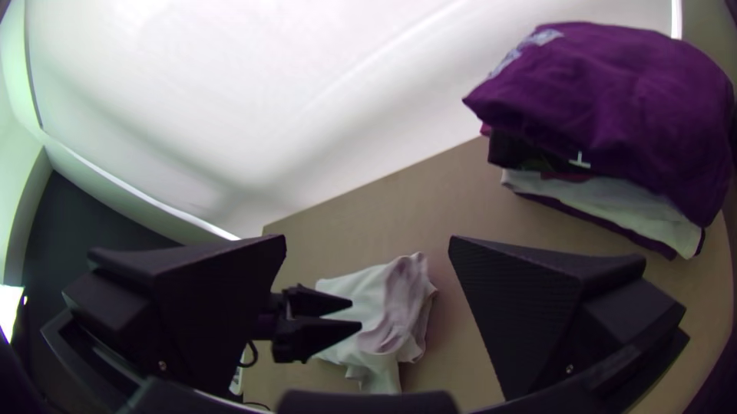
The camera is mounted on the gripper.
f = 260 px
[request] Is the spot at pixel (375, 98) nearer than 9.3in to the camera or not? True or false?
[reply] False
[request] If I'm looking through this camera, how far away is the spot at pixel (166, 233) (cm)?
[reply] Somewhere near 127.5cm.
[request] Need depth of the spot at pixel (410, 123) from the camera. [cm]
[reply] Approximately 57.7cm.
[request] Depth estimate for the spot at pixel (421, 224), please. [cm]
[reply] Its depth is about 48.6cm.
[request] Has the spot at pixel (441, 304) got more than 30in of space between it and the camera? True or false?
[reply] False
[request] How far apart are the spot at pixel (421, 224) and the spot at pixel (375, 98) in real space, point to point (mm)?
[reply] 268mm or so.
